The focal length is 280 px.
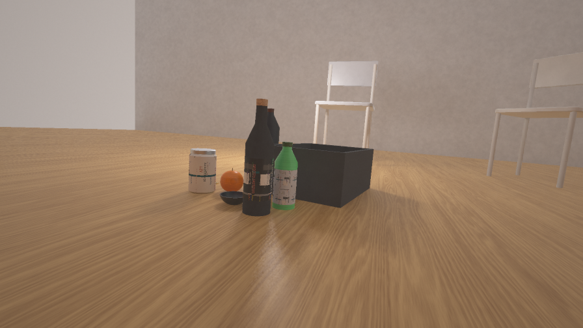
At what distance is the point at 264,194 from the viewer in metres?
0.723

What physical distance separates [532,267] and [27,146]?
2.550 meters

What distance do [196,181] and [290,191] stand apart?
12.71 inches

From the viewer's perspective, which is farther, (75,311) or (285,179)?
(285,179)

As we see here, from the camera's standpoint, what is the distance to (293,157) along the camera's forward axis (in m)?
0.795

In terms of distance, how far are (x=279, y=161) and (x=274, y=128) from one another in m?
0.415

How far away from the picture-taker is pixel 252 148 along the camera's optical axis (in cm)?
70.4

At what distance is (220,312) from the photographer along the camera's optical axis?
345mm

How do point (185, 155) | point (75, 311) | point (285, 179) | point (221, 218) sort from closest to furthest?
1. point (75, 311)
2. point (221, 218)
3. point (285, 179)
4. point (185, 155)

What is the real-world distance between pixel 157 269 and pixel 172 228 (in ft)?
0.588

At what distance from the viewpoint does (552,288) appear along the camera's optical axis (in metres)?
0.458

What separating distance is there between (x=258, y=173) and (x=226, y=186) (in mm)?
266

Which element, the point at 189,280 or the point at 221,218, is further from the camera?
the point at 221,218

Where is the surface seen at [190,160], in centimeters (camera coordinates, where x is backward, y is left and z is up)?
(-90.2, 32.4, 1.2)

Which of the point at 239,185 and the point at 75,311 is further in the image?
the point at 239,185

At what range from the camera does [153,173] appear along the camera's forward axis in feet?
3.963

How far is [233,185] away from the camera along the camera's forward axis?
934 mm

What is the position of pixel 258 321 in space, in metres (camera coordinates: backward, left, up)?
(-0.334, 0.039, -0.188)

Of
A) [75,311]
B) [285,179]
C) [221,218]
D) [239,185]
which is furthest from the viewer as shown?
[239,185]

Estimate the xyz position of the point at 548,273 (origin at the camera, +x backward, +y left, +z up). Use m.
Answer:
(-0.511, -0.469, -0.200)

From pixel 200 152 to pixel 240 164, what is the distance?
30.97 inches

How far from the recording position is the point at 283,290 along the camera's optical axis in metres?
0.400

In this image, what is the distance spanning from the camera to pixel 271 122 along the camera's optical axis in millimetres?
1177
